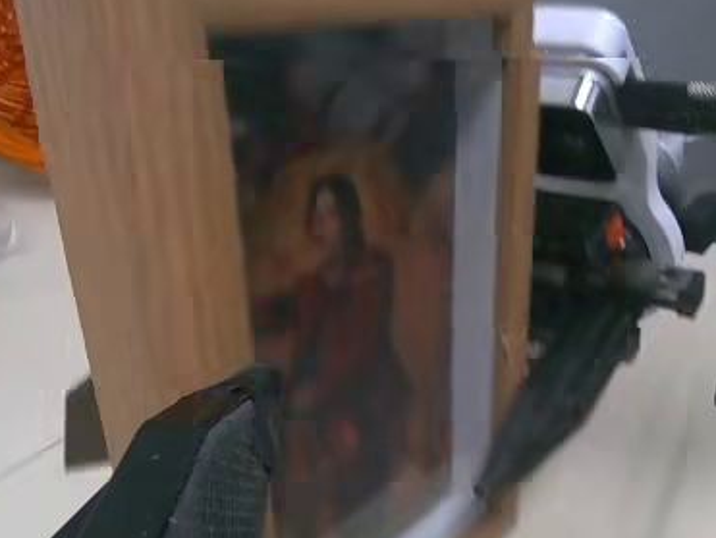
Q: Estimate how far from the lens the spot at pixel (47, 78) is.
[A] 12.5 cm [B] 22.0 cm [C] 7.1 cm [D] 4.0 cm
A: A
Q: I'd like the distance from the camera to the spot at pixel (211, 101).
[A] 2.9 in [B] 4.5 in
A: B
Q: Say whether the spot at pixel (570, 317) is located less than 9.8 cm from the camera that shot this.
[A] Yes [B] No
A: B
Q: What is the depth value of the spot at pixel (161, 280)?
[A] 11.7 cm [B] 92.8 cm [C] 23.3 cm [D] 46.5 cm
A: A
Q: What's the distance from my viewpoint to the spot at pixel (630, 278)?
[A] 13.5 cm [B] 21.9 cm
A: B
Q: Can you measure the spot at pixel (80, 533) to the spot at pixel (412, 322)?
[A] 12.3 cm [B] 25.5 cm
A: A
